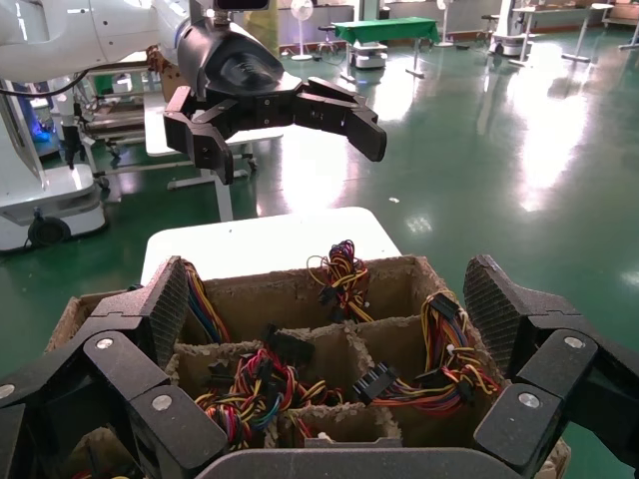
Need depth of the box @ 268,298 from the camera. (in meters)
It may not be in the frame, in which case answer missing.
Answer: 0.50
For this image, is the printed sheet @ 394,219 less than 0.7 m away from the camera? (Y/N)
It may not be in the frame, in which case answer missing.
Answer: missing
